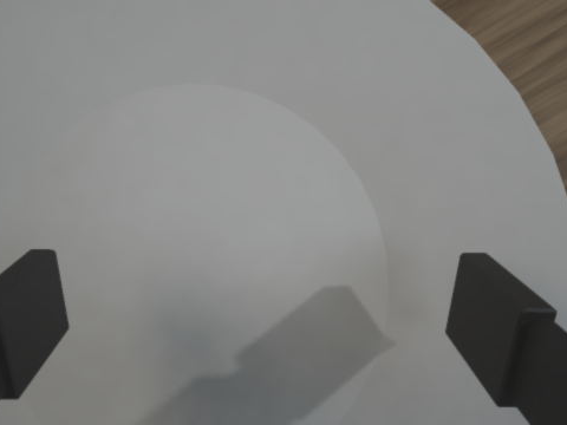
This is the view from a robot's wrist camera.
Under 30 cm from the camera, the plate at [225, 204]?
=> yes
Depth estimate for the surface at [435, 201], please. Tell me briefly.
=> 13.4 cm, roughly.
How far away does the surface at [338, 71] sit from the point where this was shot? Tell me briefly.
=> 13.9 cm or so.
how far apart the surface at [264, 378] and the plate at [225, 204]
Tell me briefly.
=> About 6.0 cm, straight-line.
